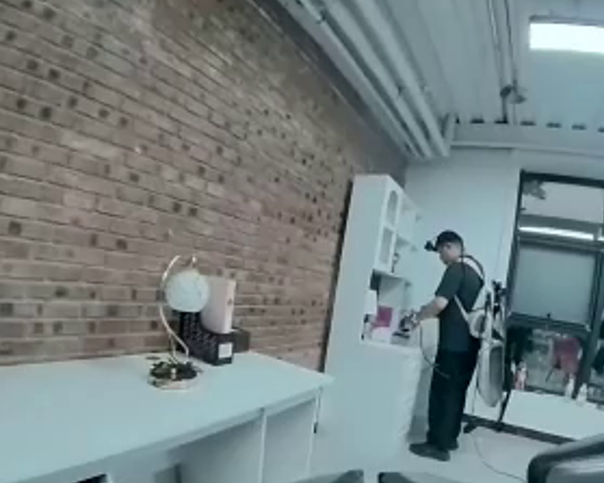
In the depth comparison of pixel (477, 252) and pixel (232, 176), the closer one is pixel (232, 176).
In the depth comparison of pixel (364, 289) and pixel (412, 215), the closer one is pixel (364, 289).
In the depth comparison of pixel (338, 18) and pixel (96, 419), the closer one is pixel (96, 419).
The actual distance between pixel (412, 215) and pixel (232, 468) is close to 2.3 metres.
